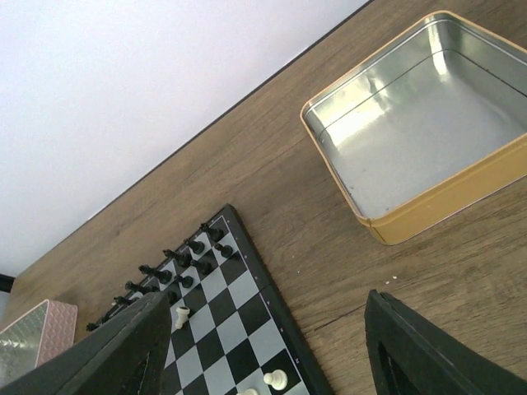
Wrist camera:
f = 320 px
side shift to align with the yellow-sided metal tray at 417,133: 16 cm to the right
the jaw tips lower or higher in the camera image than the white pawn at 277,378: higher
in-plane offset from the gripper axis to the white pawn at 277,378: 1 cm to the right, 19 cm down
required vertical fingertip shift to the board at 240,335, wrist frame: 20 cm down
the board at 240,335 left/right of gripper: left
